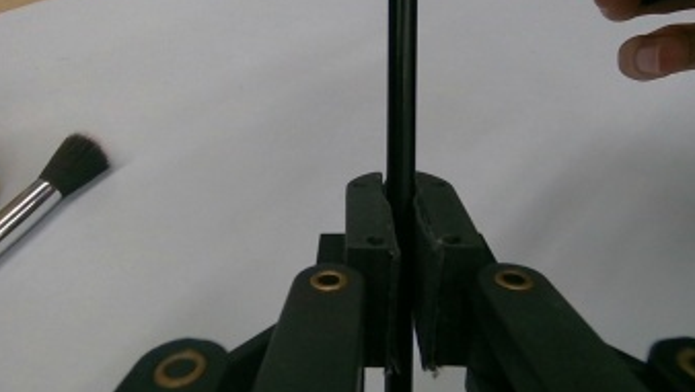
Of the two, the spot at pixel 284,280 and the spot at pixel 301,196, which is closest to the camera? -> the spot at pixel 284,280
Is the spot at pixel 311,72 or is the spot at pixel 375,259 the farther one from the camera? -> the spot at pixel 311,72
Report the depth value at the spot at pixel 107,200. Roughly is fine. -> 0.21 meters
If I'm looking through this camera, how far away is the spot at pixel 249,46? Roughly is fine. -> 0.30 meters
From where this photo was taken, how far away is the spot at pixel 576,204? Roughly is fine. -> 0.22 meters
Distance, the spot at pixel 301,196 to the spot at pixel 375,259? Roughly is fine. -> 0.14 meters
